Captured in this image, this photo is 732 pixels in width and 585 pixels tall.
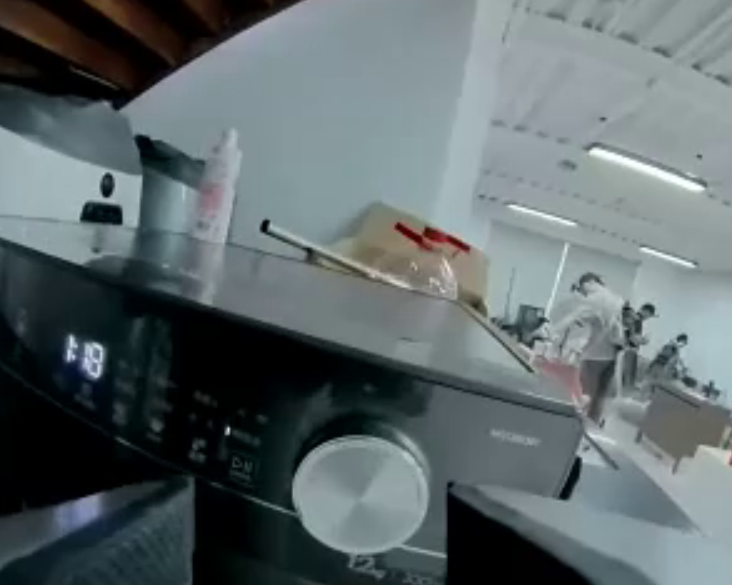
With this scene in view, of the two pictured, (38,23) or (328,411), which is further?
(38,23)

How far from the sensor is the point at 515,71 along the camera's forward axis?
2.771 m

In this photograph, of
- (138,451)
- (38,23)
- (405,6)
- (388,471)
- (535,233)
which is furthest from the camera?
(535,233)

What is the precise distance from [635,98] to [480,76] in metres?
1.721

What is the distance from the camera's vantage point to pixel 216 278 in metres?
0.289

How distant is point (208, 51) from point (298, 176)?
2.610 feet

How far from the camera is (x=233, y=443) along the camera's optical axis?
18.4 cm

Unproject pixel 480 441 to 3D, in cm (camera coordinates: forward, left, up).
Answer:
(18.1, -5.9, -7.4)

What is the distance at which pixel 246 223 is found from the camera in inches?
66.65

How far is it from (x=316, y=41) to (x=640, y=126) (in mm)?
2997

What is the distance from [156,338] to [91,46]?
6.164ft

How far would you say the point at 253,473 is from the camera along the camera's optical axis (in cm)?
18.3

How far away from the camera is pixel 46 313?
19.6 centimetres

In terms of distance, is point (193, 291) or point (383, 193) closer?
point (193, 291)

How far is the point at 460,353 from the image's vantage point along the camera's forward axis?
24.3cm

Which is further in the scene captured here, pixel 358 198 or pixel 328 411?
pixel 358 198

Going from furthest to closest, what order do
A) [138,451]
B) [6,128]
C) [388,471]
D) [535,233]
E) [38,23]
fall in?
[535,233], [38,23], [6,128], [138,451], [388,471]

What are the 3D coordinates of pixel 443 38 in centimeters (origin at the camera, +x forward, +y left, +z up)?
(154.1, -37.7, 114.2)

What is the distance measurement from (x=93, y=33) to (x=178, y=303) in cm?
187.3

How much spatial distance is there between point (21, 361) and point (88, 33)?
1.815 metres

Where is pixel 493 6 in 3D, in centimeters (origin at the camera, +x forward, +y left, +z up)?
(171.9, -71.4, 150.2)

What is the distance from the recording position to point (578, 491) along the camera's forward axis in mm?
710

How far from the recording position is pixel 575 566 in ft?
0.201
